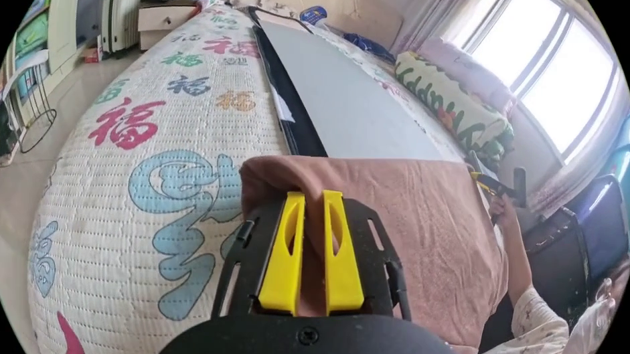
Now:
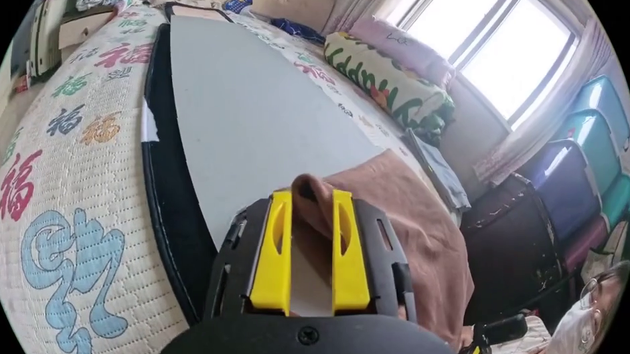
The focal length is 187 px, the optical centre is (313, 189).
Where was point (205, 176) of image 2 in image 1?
[336, 156]
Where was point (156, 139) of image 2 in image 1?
[292, 120]
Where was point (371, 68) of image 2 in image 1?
[439, 90]
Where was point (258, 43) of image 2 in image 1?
[342, 57]
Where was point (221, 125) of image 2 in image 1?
[338, 122]
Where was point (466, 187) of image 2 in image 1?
[519, 218]
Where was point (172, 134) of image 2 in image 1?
[304, 120]
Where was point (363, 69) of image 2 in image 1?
[432, 90]
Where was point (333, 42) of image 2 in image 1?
[404, 61]
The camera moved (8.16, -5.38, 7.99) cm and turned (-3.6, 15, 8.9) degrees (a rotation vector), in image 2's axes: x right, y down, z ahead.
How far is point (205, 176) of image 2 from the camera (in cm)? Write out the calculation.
Same point in image 1: (336, 156)
Lens distortion: too large to triangulate
Depth by eye: about 20.5 cm
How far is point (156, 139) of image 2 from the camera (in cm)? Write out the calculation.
Same point in image 1: (292, 120)
Lens distortion: too large to triangulate
Depth by eye: about 19.5 cm
